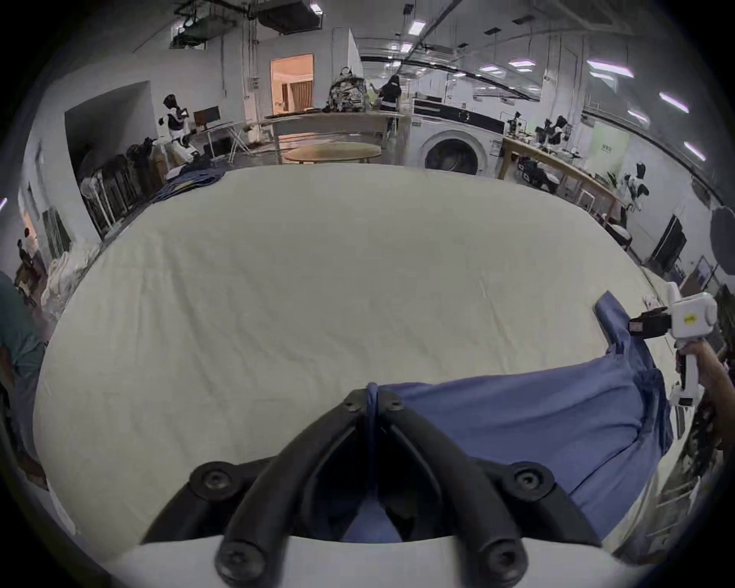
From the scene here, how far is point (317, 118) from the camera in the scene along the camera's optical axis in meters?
0.96

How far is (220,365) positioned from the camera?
19.1cm

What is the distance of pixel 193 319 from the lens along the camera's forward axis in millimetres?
221

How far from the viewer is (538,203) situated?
612 millimetres

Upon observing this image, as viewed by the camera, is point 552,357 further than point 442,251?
No

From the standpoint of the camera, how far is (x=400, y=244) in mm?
350

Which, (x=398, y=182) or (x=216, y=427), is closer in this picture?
(x=216, y=427)

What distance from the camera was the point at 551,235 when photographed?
0.45 meters

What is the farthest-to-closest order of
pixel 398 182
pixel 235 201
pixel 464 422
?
pixel 398 182
pixel 235 201
pixel 464 422

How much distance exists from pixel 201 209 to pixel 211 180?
227mm

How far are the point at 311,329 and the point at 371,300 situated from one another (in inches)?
3.16

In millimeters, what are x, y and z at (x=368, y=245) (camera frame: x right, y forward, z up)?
(2, 344, 79)

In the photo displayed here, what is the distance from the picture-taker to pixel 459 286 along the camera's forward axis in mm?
294

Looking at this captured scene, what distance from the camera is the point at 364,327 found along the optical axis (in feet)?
0.79

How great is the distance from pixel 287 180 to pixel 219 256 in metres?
0.37

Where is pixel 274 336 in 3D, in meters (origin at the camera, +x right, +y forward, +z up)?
(-0.103, 0.222, -0.046)

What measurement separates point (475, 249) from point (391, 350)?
0.848 ft

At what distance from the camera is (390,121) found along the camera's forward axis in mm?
1015

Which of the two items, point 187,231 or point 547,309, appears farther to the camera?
point 187,231

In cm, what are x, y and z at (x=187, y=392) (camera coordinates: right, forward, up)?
(-19.0, 16.3, -10.4)

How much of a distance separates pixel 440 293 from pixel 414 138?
3.755 ft

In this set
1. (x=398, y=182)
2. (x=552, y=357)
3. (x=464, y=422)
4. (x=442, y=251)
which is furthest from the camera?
(x=398, y=182)

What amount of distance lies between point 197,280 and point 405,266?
318 mm
